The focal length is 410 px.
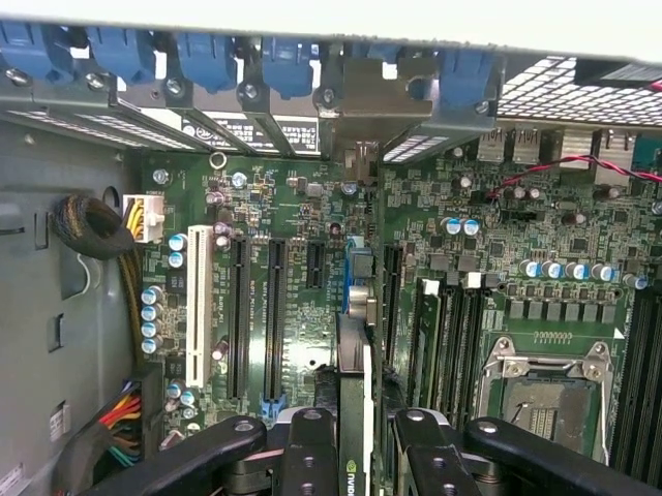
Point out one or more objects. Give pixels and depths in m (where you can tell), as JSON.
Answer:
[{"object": "gpu", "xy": [354, 372]}, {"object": "motherboard", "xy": [301, 208], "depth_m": 0.218}, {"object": "processor socket", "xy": [544, 386], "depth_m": 0.230}, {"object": "silver bracket", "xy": [364, 97], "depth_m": 0.106}]

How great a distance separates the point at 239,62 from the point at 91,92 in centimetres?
4.0

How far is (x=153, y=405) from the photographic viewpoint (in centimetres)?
21.4

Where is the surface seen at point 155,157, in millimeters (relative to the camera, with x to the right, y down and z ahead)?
(-92, -50, 214)

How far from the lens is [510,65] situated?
0.113 metres

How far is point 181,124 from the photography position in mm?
139

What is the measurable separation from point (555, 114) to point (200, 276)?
182 millimetres

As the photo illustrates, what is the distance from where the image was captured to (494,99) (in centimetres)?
10.7

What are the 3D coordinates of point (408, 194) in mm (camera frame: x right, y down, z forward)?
(42, -31, 218)

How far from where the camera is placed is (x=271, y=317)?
0.224m

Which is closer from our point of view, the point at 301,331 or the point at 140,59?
the point at 140,59

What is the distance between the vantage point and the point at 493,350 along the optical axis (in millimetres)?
228

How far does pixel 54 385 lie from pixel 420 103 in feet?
0.580

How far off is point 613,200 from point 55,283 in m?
0.275

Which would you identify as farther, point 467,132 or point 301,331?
point 301,331

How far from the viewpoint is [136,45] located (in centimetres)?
9.2

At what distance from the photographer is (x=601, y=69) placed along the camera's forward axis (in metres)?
0.082

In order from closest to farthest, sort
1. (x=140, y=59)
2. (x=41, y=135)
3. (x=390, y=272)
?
(x=140, y=59) < (x=41, y=135) < (x=390, y=272)
